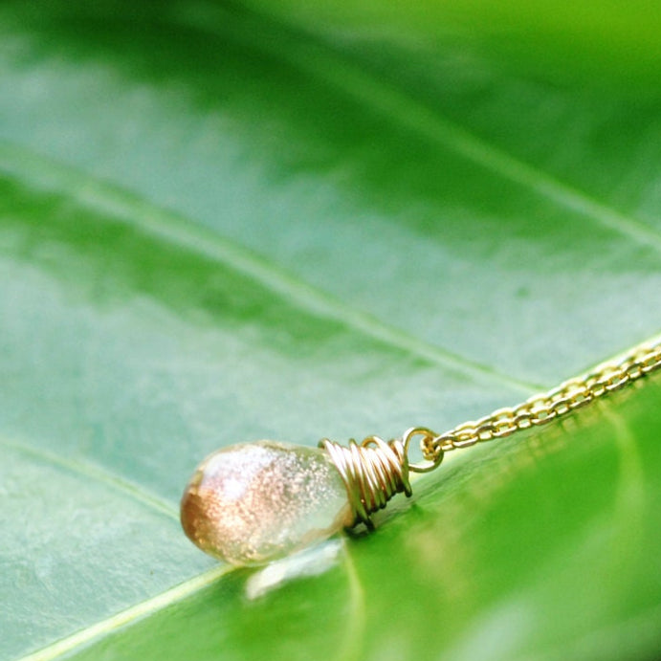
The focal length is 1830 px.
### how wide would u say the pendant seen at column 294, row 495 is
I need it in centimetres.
0.6 cm

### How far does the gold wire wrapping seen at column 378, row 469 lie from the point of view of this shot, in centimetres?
10.4 cm

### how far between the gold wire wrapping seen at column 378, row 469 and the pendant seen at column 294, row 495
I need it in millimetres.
5 mm

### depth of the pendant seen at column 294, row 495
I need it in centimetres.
10.2 cm

